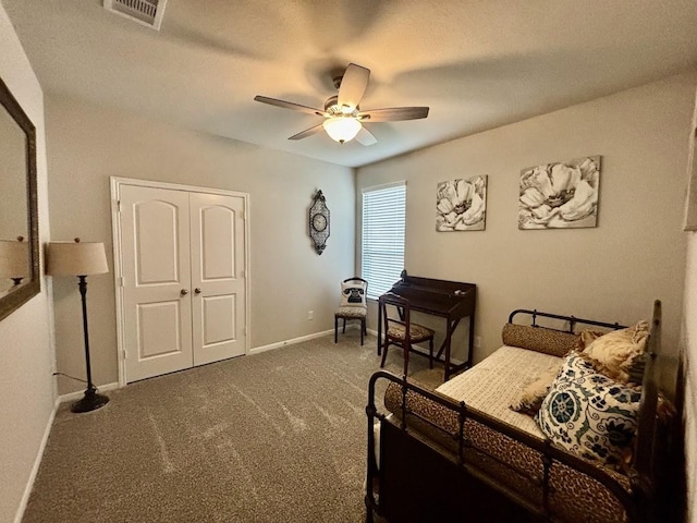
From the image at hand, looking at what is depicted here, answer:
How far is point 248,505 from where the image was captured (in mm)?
1675

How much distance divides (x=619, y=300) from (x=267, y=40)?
3214 mm

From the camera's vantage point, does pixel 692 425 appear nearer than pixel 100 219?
Yes

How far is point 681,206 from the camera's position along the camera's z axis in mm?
2139

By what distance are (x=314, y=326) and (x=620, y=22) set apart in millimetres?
4178

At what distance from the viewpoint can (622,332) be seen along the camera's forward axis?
5.82ft

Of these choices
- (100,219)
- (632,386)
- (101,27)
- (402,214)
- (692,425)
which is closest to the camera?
(692,425)

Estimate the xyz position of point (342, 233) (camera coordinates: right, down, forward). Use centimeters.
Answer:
(-10, -44, 477)

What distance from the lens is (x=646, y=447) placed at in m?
0.78

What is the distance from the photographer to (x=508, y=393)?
1.83 m

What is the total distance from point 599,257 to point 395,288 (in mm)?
2102

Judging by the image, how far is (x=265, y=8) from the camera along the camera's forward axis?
1.56m

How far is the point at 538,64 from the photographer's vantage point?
6.59 ft

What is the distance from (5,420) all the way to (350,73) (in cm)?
253

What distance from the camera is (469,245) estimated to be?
11.2ft

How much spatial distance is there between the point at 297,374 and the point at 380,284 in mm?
1899

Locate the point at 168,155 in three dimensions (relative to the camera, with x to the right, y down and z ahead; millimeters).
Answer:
(-1900, -1119, 3156)

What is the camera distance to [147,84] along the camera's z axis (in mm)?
2348

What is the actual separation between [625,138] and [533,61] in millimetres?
1086

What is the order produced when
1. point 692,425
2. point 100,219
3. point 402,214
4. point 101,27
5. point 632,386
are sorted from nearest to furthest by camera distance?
point 692,425 → point 632,386 → point 101,27 → point 100,219 → point 402,214

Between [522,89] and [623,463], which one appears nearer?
[623,463]

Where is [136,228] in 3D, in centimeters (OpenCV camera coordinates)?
(-213, -33, 301)

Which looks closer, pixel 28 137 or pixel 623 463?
pixel 623 463
